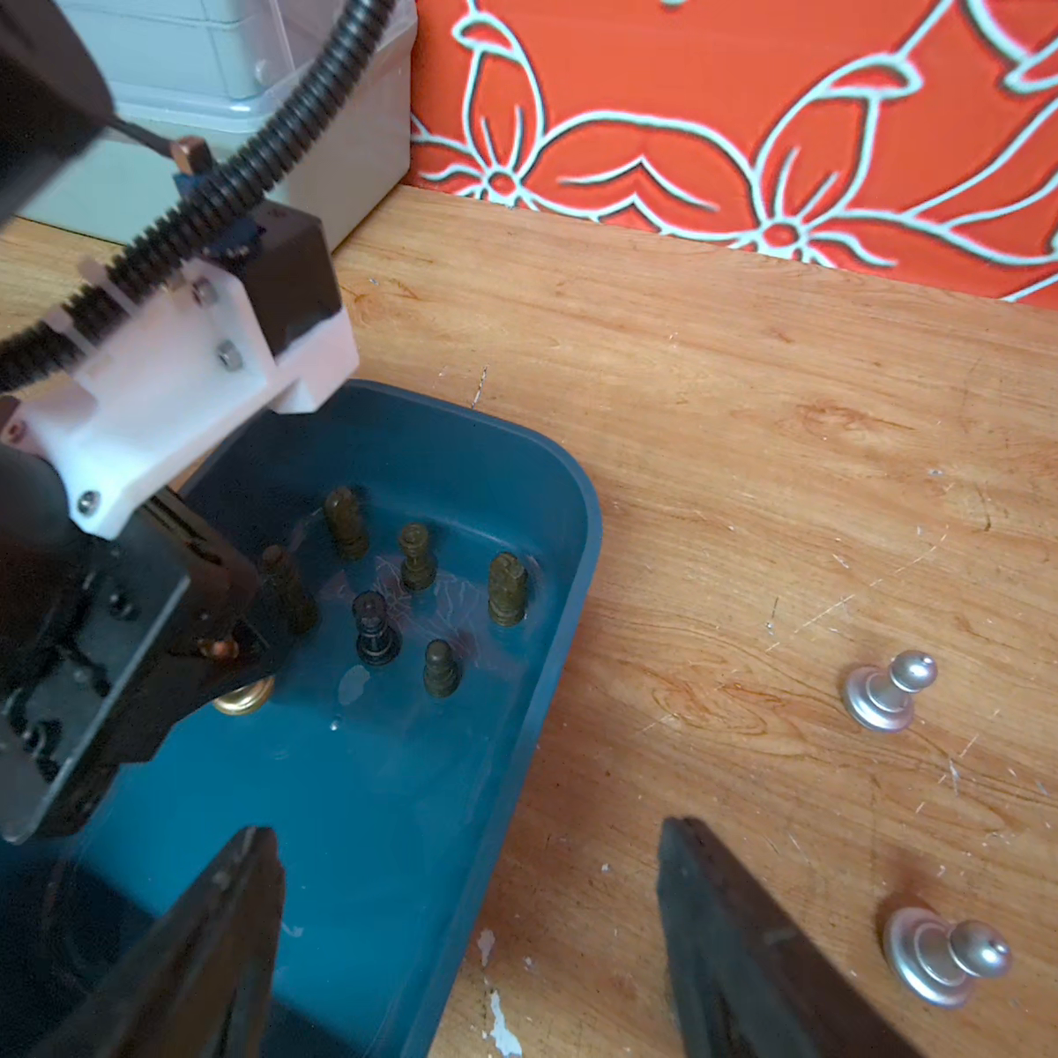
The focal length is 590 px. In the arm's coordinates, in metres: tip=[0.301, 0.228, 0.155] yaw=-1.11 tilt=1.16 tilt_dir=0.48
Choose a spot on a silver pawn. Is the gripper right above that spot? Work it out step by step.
Silver pawn: pixel (883, 692)
Spot straight below the gripper: (485, 955)
Error right in the image ≈ 0.160 m
Error up in the image ≈ 0.080 m
Image right, in the arm's axes = (cos(yaw), sin(yaw)) = (cos(-1.11), sin(-1.11)) = (0.445, -0.896)
Image up, in the arm's axes = (-sin(yaw), cos(yaw)) = (0.896, 0.445)
Move = error right * image right + error up * image up = 0.160 * (0.445, -0.896) + 0.080 * (0.896, 0.445) = (0.143, -0.108) m
Goal = tip + move = (0.301, 0.228) + (0.143, -0.108) = (0.444, 0.120) m
Distance to move = sqrt(0.143^2 + (-0.108)^2) = 0.179 m
Lined up (within 0.02 m)? 0.179 >= 0.02, so no
